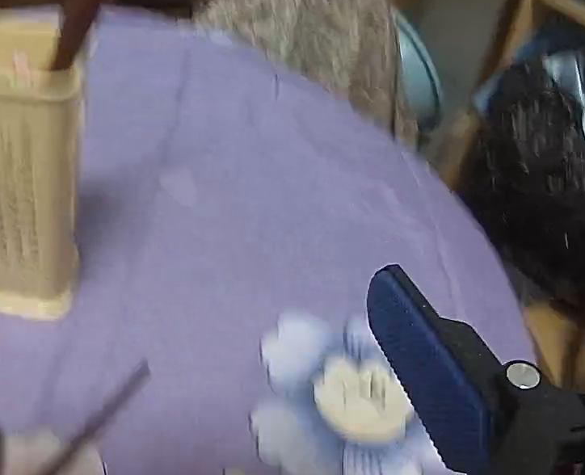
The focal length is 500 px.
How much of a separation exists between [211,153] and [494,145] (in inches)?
18.32

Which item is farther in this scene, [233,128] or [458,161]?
[458,161]

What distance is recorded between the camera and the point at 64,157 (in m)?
0.198

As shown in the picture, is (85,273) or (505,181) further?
(505,181)

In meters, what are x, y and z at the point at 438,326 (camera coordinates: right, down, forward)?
(0.030, 0.019, 0.099)

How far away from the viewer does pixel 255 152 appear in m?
0.450

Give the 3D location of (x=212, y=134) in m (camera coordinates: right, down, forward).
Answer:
(-0.075, -0.097, 0.455)

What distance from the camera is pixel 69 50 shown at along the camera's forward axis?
0.582 ft

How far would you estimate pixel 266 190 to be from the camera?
1.358ft

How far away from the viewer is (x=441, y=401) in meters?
0.090

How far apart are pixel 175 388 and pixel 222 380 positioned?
0.027 meters

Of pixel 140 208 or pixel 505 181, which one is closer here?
pixel 140 208

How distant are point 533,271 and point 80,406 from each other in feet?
2.110

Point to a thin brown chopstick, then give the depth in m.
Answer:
[71,450], 0.215 m

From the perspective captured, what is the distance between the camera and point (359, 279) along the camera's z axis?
14.38 inches

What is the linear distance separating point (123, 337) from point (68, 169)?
4.46 inches

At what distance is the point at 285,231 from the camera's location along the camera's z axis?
382 mm

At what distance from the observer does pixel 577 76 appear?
625 mm
